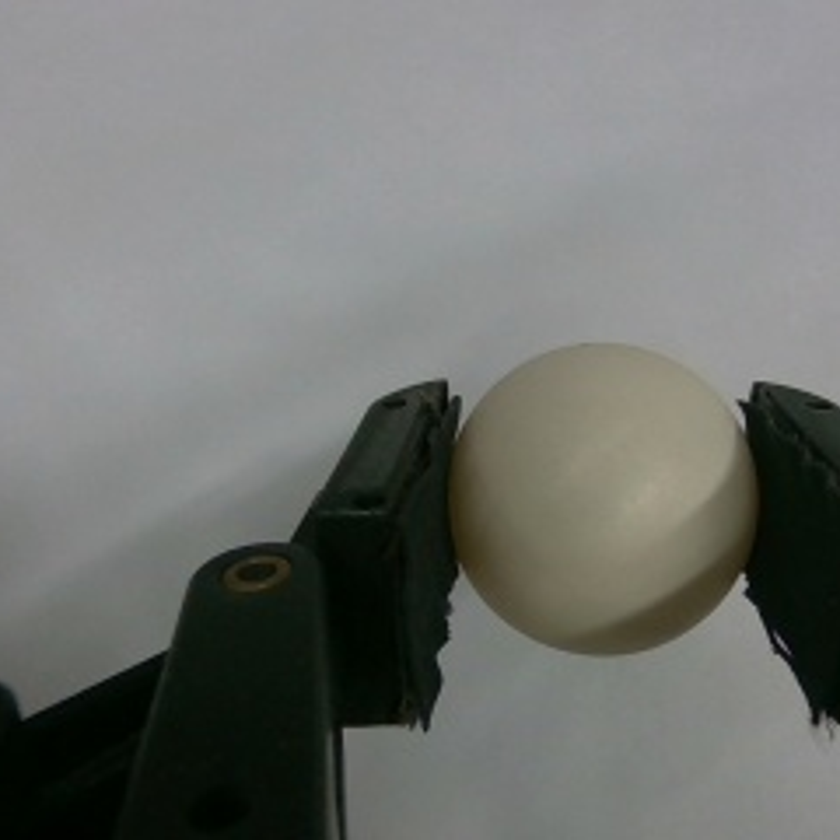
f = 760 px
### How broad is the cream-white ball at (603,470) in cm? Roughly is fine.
3 centimeters.

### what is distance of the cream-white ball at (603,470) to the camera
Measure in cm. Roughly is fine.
8 centimeters.

